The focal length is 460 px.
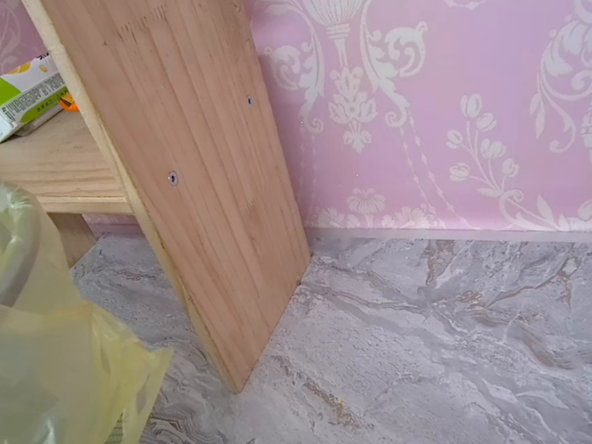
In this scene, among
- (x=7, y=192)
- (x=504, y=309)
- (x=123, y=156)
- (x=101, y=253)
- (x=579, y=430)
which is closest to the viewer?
(x=7, y=192)

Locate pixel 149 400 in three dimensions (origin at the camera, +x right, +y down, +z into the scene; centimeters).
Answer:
(-6.9, 7.9, 20.9)

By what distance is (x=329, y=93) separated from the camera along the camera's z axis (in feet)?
1.784

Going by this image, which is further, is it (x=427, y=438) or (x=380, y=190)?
(x=380, y=190)

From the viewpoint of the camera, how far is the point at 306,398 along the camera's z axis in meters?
0.417

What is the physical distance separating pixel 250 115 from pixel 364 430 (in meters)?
0.288

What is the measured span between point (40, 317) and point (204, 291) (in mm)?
225

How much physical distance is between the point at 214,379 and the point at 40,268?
1.014 feet

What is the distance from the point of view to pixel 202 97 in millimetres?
383

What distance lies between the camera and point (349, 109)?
1.792 ft

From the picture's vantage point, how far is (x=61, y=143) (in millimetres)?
464

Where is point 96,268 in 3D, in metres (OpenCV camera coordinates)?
(-0.298, 0.068, 0.690)

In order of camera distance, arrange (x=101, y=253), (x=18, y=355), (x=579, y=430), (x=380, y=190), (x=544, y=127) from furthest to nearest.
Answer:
(x=101, y=253)
(x=380, y=190)
(x=544, y=127)
(x=579, y=430)
(x=18, y=355)

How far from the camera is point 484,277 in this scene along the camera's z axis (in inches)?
19.05

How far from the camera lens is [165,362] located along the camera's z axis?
215 mm

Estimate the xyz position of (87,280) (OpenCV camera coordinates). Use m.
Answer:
(-0.306, 0.083, 0.673)

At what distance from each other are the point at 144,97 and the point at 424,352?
0.315m

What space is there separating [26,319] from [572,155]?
1.685 ft

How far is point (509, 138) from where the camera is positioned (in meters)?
0.497

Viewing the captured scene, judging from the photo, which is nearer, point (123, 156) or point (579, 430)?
point (123, 156)

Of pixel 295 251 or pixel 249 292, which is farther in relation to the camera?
pixel 295 251

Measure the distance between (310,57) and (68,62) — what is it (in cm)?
30.2

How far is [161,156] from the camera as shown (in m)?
0.342
